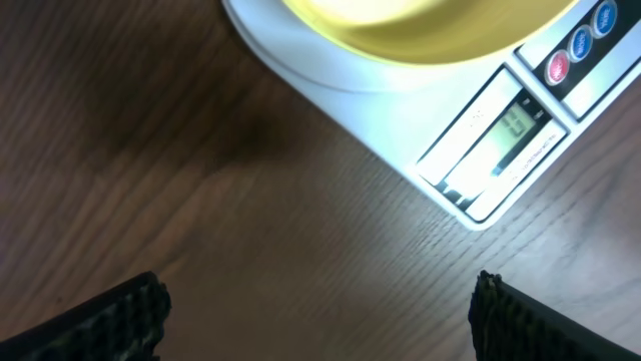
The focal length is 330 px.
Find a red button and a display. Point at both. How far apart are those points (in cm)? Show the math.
Red button: at (557, 68), depth ≈ 16.1 cm
Display: at (482, 165), depth ≈ 17.3 cm
Difference in the image plane ≈ 5.8 cm
Depth difference = 17.3 - 16.1 = 1.2 cm
Total distance = √(difference in the image plane² + depth difference²) = √(5.8² + 1.2²) = 5.9 cm
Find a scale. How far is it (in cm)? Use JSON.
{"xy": [471, 124], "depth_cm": 16.6}
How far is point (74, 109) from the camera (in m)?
0.187
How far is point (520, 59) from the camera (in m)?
0.159
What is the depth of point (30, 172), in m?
0.196
